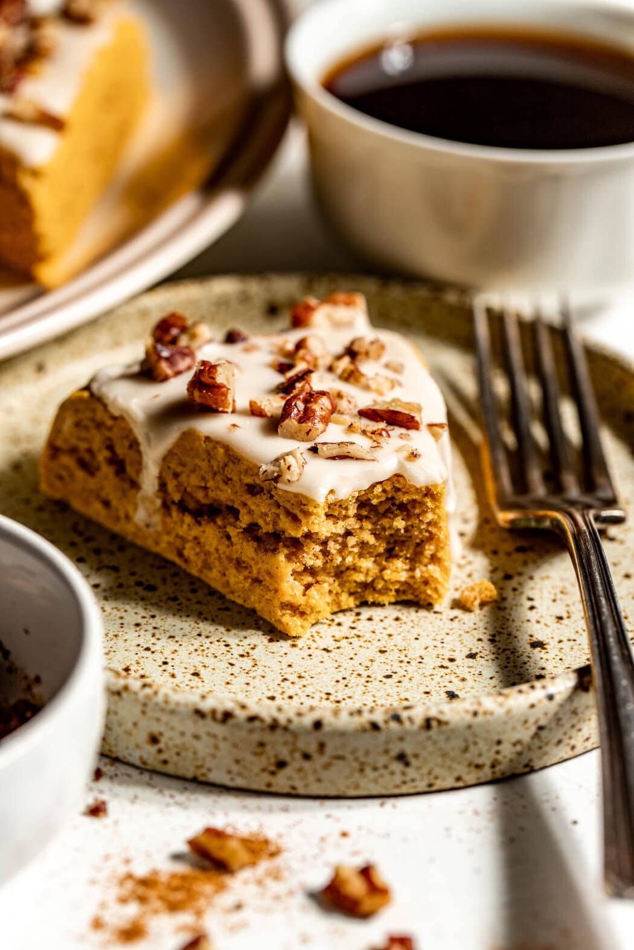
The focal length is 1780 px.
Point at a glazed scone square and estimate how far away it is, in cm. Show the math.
Location: (272, 462)
Opposite edges: (52, 426), (451, 497)
Apparent size = sqrt((451 - 52)**2 + (497 - 426)**2) = 405 px
True size ~ 7.8 cm
Distance = focal length * true size / apparent size = 1780 * 7.8 / 405 = 34.3 cm
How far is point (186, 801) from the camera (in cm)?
30.4
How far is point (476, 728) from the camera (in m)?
0.299
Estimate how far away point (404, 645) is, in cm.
33.1
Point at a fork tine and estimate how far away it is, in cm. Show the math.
Location: (587, 411)
Opposite edges: (564, 301), (605, 502)
Apparent size = sqrt((605 - 564)**2 + (502 - 301)**2) = 205 px
True size ~ 4.4 cm
Distance = focal length * true size / apparent size = 1780 * 4.4 / 205 = 38.2 cm
